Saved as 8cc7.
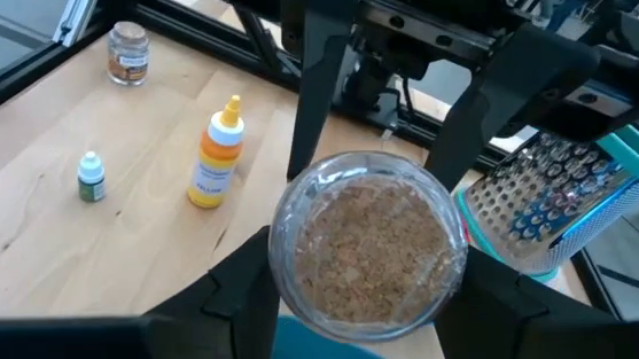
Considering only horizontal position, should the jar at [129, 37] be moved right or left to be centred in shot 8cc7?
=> right
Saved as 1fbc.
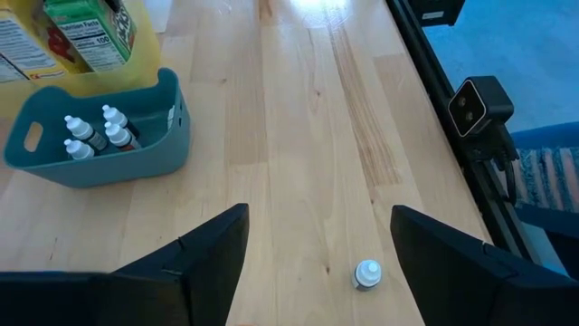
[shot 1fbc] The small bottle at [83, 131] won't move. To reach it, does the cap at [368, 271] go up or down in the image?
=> up
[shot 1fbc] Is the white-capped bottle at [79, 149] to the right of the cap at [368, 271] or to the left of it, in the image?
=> left
